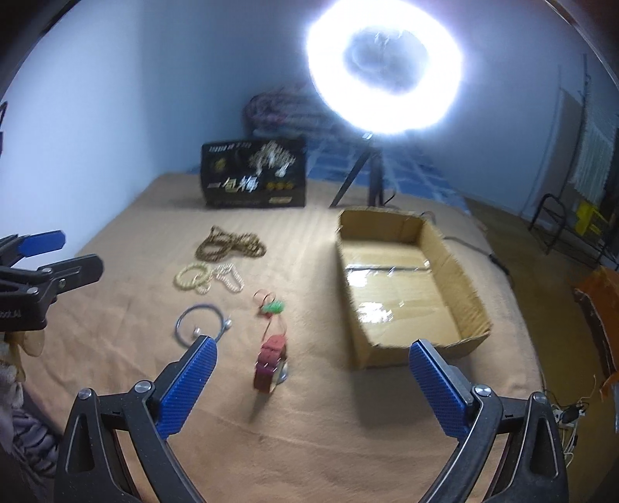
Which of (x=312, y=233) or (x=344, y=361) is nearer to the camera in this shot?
(x=344, y=361)

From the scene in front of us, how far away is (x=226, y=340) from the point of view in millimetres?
274

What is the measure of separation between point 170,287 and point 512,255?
62.56 inches

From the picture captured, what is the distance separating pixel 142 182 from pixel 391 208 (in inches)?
28.77

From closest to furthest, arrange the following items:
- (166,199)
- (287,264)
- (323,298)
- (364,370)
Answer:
(364,370)
(323,298)
(287,264)
(166,199)

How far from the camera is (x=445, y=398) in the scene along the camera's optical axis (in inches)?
2.68

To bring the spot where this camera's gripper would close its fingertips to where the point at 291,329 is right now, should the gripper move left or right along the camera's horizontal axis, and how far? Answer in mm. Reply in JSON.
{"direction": "left", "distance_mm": 26}

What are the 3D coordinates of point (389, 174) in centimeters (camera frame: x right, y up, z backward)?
(27.8, 33.4, -76.7)

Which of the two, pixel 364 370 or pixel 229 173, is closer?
pixel 364 370

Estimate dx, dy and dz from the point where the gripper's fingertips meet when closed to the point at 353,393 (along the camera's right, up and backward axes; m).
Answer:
(0.045, -0.101, -0.104)

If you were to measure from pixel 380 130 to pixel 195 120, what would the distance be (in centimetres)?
73.5

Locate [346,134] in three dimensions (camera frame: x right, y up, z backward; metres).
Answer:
(0.176, 0.671, -1.049)

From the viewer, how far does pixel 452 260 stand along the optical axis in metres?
0.321

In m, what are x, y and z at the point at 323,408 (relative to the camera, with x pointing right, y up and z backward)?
(0.013, -0.148, -0.221)

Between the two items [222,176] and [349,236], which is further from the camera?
[222,176]

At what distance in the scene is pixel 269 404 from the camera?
22.0 cm

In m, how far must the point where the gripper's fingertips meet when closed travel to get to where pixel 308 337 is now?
0.163

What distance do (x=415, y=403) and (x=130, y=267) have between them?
503 mm

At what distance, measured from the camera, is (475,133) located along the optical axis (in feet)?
4.008

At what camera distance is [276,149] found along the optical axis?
0.449 meters

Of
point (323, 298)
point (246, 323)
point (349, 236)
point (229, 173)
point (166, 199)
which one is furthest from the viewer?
point (166, 199)

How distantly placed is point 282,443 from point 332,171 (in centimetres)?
74.2

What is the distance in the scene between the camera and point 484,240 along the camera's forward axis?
1.612 ft

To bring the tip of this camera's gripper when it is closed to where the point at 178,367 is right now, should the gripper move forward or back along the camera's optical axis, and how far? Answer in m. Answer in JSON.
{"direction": "back", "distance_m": 0.052}

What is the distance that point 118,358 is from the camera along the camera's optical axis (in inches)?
9.02

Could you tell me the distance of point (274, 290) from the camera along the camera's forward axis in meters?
0.338

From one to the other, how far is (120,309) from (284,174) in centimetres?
40.8
